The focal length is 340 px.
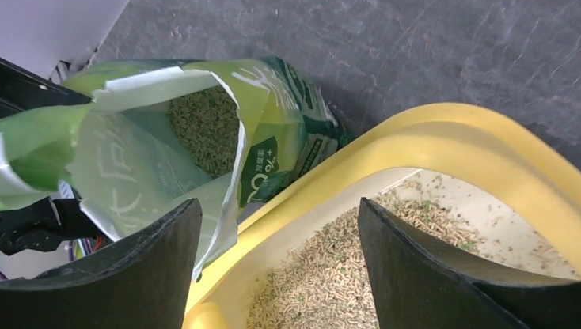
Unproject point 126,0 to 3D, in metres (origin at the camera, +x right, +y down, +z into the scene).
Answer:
(-0.263, -0.263, 0.538)

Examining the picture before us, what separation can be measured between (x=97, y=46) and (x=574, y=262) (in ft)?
2.30

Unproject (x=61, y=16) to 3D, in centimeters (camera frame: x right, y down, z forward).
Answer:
(-38.8, -25.1, 56.6)

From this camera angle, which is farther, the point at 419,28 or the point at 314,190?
the point at 419,28

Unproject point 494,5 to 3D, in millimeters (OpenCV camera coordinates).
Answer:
(165, -129, 278)

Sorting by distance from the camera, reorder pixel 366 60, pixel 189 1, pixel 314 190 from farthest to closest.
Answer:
pixel 189 1, pixel 366 60, pixel 314 190

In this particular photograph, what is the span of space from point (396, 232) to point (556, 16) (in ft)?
0.86

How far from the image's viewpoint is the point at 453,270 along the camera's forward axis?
7.4 cm

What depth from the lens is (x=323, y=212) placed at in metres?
0.33

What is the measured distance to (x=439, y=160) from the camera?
147 mm

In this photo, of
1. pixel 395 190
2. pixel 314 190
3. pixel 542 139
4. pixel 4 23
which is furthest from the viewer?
pixel 4 23

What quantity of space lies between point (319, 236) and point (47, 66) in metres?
0.62

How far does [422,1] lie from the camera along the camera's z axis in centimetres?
30.6

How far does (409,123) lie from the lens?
21.4 cm

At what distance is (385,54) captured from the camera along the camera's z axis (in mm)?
321

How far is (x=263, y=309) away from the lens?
0.37m

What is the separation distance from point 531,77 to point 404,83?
0.312 feet

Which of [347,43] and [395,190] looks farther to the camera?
[347,43]

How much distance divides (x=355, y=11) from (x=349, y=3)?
0.038 ft

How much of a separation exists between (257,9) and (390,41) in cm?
16.8

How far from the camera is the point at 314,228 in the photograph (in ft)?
1.13

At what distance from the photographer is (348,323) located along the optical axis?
1.037 feet

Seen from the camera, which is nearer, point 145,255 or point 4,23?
point 145,255
